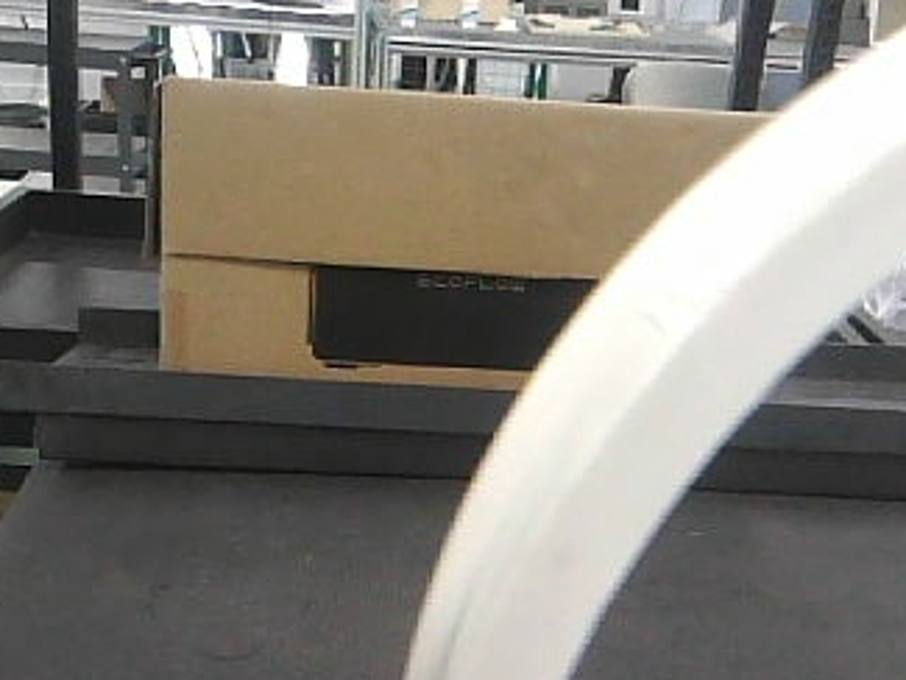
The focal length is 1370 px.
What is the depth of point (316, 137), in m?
0.969
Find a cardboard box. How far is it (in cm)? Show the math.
Position in the image: (358, 235)
Endpoints: (445, 383), (463, 99)
Size in the image = √((463 − 445)² + (383 − 99)²) = 285 px
Physical size ≈ 20.8 cm
Depth = focal length × physical size ÷ size in the image = 1370 × 20.8 ÷ 285 = 100.0 cm
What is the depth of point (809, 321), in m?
0.083
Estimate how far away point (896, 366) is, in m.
1.247
